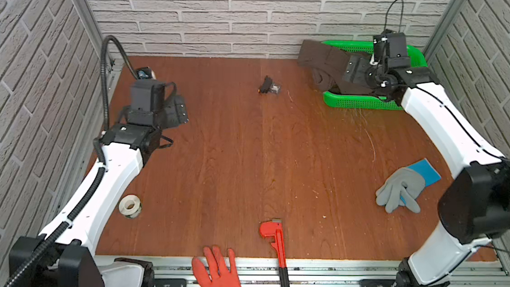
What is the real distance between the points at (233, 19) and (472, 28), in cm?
76.2
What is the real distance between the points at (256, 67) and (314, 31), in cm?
25.0
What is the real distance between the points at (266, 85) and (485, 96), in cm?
65.6
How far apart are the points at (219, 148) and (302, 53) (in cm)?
42.2
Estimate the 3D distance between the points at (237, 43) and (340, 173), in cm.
58.6
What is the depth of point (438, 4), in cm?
110.4
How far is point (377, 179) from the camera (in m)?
0.951
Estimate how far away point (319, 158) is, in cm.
99.6
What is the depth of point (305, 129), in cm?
107.4
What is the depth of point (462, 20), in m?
1.068
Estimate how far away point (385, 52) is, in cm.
69.4
